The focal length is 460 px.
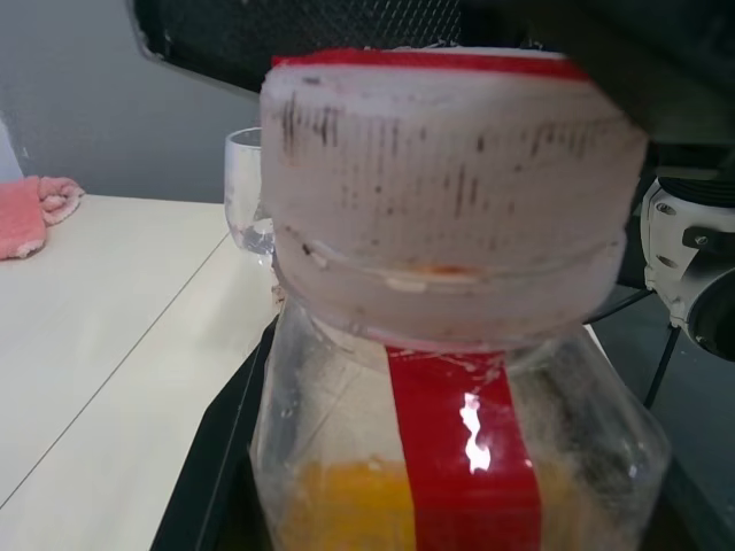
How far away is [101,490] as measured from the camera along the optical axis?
257 mm

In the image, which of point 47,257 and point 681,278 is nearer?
point 681,278

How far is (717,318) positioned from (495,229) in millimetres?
229

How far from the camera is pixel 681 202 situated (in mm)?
217

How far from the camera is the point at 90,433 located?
29.1cm

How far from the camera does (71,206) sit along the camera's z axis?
60.0 centimetres

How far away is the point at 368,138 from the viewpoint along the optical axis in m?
0.06

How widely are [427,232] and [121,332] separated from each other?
389mm

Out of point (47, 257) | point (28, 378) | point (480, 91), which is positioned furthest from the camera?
point (47, 257)

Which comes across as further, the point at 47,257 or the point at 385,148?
the point at 47,257

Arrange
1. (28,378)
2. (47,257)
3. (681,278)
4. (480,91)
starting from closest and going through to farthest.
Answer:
(480,91), (681,278), (28,378), (47,257)

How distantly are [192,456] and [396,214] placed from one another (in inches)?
1.78

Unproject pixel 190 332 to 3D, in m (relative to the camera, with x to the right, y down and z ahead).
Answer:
(-0.154, 0.046, 0.385)

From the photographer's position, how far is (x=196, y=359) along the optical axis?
1.164ft

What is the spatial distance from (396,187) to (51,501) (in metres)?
0.30

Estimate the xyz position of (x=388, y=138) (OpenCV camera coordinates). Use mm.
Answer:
(2, -19, 61)

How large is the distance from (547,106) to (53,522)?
0.31m

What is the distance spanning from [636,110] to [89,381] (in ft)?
1.24

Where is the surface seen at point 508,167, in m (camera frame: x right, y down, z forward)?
(0.019, -0.015, 0.061)

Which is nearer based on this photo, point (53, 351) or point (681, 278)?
point (681, 278)

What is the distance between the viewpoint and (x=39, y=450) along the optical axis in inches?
10.97

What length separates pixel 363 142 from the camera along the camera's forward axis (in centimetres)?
6.2

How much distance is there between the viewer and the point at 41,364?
34.5cm
